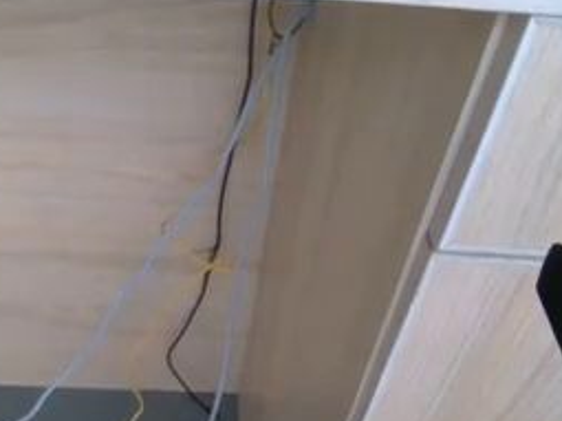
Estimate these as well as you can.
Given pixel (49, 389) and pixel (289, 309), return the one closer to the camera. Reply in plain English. From the camera's viewpoint, the closer of pixel (49, 389) and pixel (289, 309) is pixel (289, 309).
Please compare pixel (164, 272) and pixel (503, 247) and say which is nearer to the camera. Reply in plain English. Between pixel (164, 272) and pixel (503, 247), the one closer to the camera is pixel (503, 247).
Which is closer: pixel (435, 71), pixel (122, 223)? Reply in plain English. Weighing pixel (435, 71) against pixel (122, 223) for camera distance, the nearer is pixel (435, 71).
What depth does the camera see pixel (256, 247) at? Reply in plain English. From the look of it, pixel (256, 247) is 100.6 centimetres from the camera.
